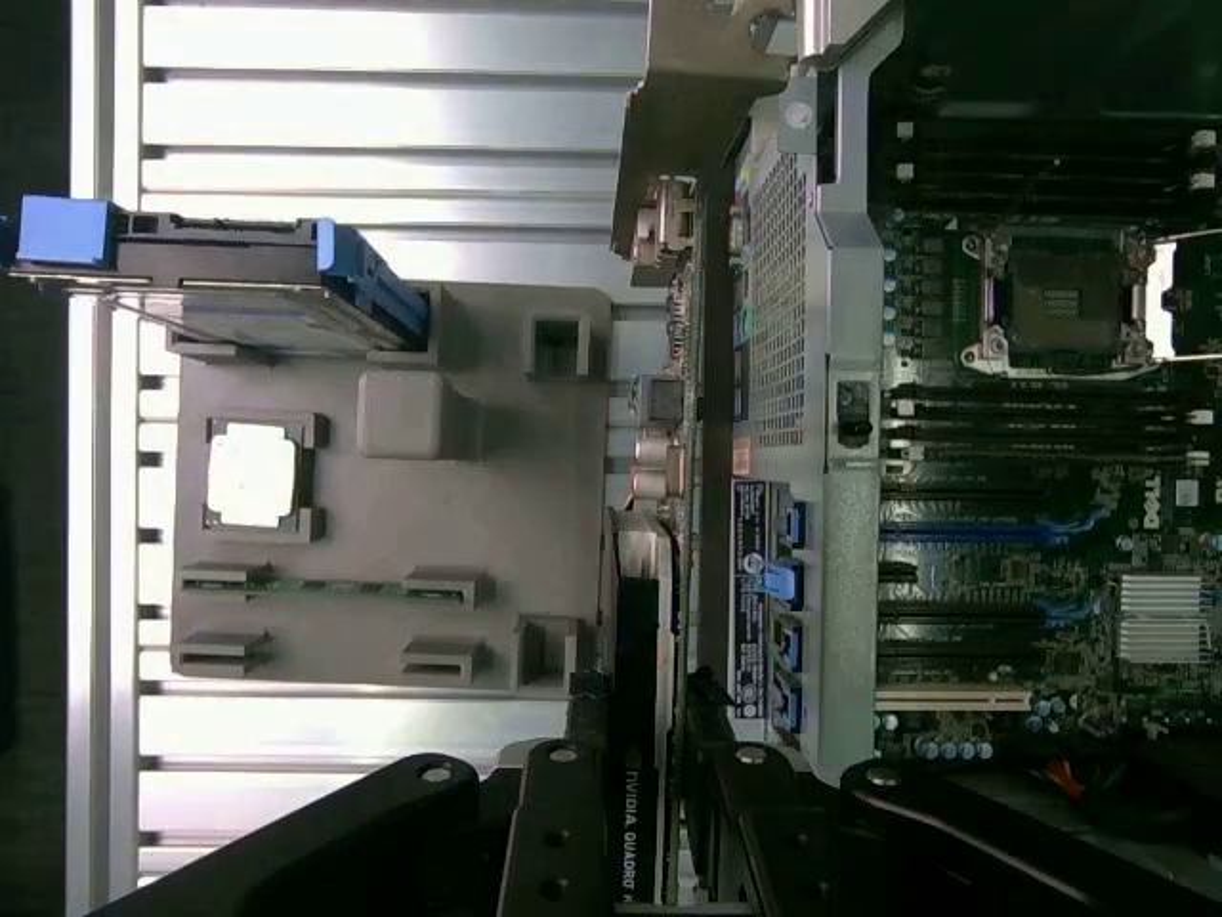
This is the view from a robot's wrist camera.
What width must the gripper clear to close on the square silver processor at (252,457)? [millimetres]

Close to 44 mm.

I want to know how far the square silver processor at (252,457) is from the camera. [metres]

Approximately 0.37 m.

